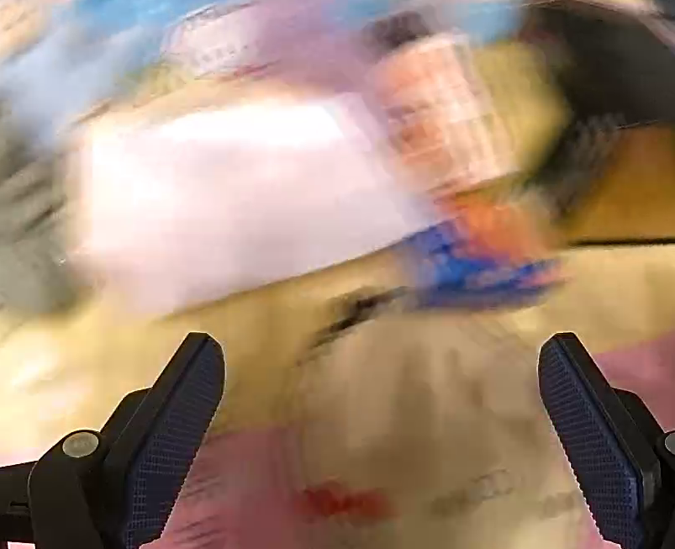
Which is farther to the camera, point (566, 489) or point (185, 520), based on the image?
point (566, 489)

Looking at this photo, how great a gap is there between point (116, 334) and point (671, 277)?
0.292m

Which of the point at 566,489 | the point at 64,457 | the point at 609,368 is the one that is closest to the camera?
the point at 64,457

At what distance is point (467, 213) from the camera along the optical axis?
0.221m

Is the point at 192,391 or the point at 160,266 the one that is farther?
the point at 160,266

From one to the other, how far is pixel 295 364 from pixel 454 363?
6.6cm

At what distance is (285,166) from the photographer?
19.1 centimetres

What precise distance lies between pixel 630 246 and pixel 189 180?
246 millimetres

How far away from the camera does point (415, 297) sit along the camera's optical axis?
0.672ft

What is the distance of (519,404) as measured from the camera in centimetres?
20.3

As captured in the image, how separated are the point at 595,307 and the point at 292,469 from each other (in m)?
0.168

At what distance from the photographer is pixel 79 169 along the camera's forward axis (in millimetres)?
177

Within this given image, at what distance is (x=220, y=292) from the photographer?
0.553 feet

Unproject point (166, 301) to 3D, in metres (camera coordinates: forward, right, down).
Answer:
(0.166, -0.057, 0.010)

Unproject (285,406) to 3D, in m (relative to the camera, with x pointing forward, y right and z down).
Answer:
(0.191, -0.020, 0.050)

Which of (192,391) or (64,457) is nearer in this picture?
(64,457)

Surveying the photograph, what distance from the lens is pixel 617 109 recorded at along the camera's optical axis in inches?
8.05

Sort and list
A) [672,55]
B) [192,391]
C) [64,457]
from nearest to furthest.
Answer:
[64,457], [192,391], [672,55]

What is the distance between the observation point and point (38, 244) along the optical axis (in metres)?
0.177

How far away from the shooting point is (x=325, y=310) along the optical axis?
0.719 feet

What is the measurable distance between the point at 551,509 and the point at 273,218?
15.2 cm

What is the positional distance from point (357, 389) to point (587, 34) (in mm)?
220

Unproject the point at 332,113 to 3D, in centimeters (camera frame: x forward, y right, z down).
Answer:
(20.3, -0.3, -6.5)
